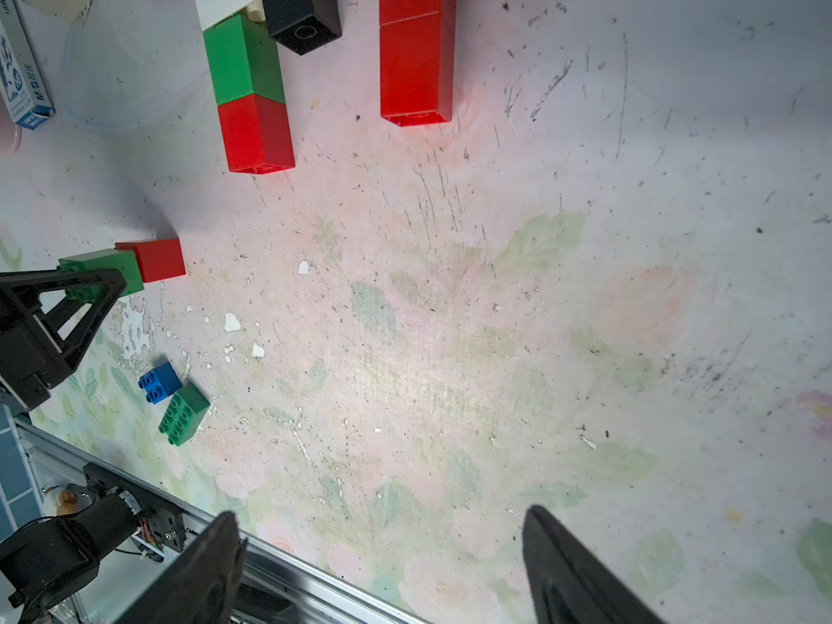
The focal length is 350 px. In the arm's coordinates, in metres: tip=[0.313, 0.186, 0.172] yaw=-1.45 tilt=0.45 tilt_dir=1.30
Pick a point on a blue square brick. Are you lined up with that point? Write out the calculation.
Blue square brick: at (161, 382)
Where the gripper would land: (474, 335)
Gap right in the image: about -0.313 m
Gap up in the image: about -0.090 m
Image right, in the arm's axes = (cos(yaw), sin(yaw)) = (cos(-1.45), sin(-1.45)) = (0.121, -0.993)
Image up, in the arm's axes = (-sin(yaw), cos(yaw)) = (0.993, 0.121)
Move = gap right * image right + gap up * image up = -0.313 * (0.121, -0.993) + (-0.090) * (0.993, 0.121) = (-0.127, 0.300) m
Target = tip + move = (0.313, 0.186) + (-0.127, 0.300) = (0.186, 0.486) m
Distance to move = sqrt((-0.127)^2 + 0.300^2) = 0.326 m
Lined up (within 0.02 m)? 0.326 >= 0.02, so no
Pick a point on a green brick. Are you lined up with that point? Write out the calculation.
Green brick: at (241, 48)
Where the gripper would land: (474, 335)
Gap right in the image: about -0.147 m
Gap up in the image: about 0.163 m
Image right, in the arm's axes = (cos(yaw), sin(yaw)) = (cos(-1.45), sin(-1.45)) = (0.121, -0.993)
Image up, in the arm's axes = (-sin(yaw), cos(yaw)) = (0.993, 0.121)
Move = gap right * image right + gap up * image up = -0.147 * (0.121, -0.993) + 0.163 * (0.993, 0.121) = (0.144, 0.166) m
Target = tip + move = (0.313, 0.186) + (0.144, 0.166) = (0.457, 0.352) m
Distance to move = sqrt(0.144^2 + 0.166^2) = 0.220 m
Lined up (within 0.02 m)? 0.220 >= 0.02, so no
